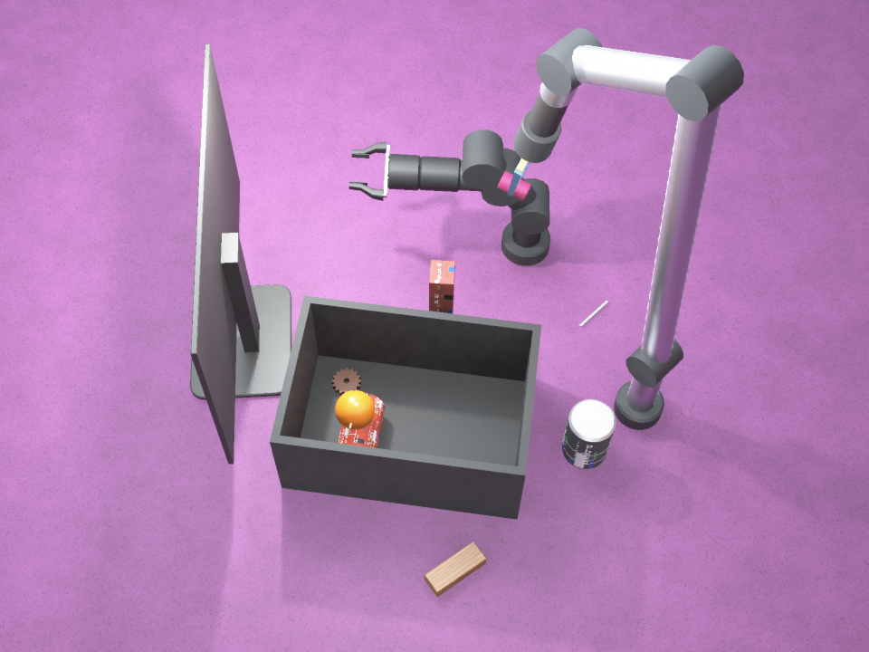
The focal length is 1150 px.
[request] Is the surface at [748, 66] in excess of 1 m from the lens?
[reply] Yes
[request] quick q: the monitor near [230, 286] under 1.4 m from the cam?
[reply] No
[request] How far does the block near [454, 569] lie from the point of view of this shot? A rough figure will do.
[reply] ~1.8 m
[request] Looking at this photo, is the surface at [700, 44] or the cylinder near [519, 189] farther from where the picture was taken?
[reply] The surface at [700, 44]
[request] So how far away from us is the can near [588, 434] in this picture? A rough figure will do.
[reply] ~1.8 m
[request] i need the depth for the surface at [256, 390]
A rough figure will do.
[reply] ~1.9 m
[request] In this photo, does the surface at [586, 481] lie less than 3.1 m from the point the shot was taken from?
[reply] Yes
